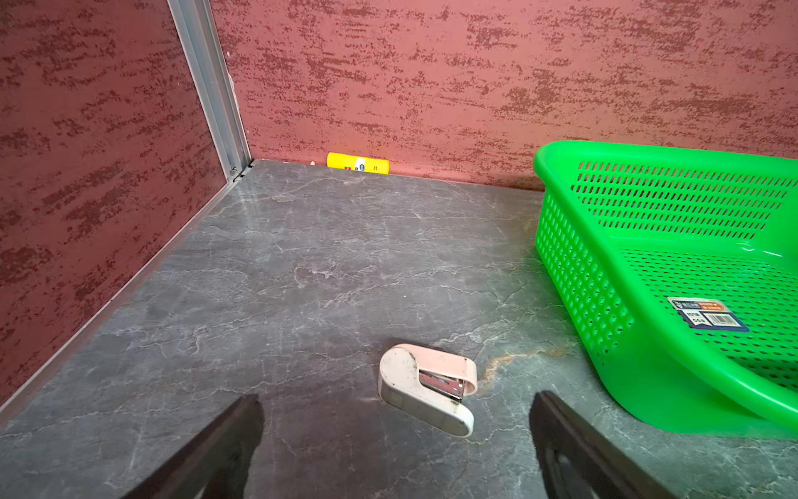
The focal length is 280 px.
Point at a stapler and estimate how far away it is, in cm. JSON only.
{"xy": [425, 388], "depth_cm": 17.4}
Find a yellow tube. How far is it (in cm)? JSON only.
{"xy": [358, 162], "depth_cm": 43.5}
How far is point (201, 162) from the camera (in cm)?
40.1
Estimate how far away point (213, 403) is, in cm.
18.4
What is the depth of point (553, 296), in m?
0.27
